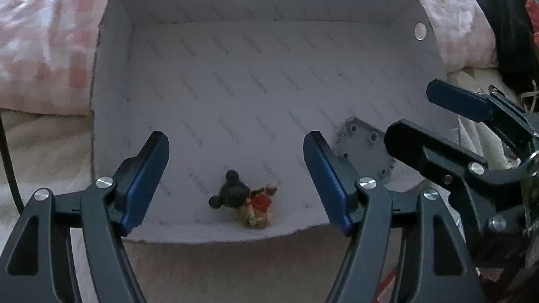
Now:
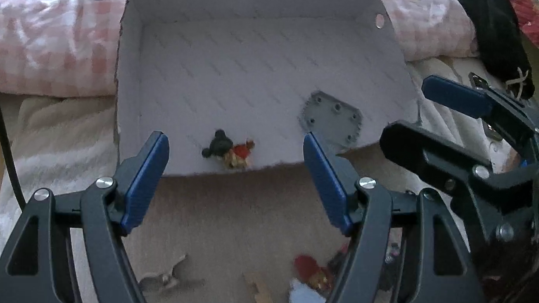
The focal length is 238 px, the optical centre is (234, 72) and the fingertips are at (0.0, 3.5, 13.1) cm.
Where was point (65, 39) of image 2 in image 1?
[39, 44]
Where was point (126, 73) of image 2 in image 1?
[107, 89]
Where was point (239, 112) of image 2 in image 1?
[256, 146]
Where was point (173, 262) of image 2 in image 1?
out of view
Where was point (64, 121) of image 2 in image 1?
[42, 143]
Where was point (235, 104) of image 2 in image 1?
[252, 135]
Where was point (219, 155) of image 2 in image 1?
[232, 206]
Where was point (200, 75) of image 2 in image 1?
[206, 94]
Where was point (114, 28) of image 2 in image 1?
[95, 29]
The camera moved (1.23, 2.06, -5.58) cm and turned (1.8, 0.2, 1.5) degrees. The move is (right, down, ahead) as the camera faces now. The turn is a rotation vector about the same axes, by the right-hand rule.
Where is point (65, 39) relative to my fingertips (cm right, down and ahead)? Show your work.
In image 1: (39, 44)
Lens distortion: too large to triangulate
Depth ≈ 21.6 cm
Right of the camera ≈ -19.0 cm
Down from the camera ≈ -3.6 cm
From the fingertips = (right, down, depth) - fingertips = (-19.0, -3.6, 21.6) - (0.0, 3.5, 13.1) = (-19.0, -7.1, 8.5) cm
Is that point where the fingertips would close? no
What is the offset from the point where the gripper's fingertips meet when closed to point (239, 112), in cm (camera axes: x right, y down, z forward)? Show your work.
In image 1: (256, 146)
Lens distortion: small
Without the rotation = (256, 146) rotated by (-1.8, -0.2, -1.5) degrees = (257, 154)
Disparity in y = 154 - 112 = 42 px
Pixels from centre = 154 - 72 = 82 px
Depth = (focal length × move down - pixels from centre × move ahead) / disparity = (238 × 2.06 - 82 × (-5.58)) / 42 = (490.28 - (-457.56)) / 42 = 947.84 / 42 = 22.6 cm
Right of the camera = (x - centre x) × depth / focal length = (239 - 234) × 22.6 / 238 = 0.5 cm
Down from the camera = (y - centre y) × depth / focal length = (112 - 72) × 22.6 / 238 = 3.8 cm
From the fingertips = (right, down, depth) - fingertips = (0.5, 3.8, 22.6) - (0.0, 3.5, 13.1) = (0.5, 0.3, 9.5) cm
Is that point where the fingertips would close? no
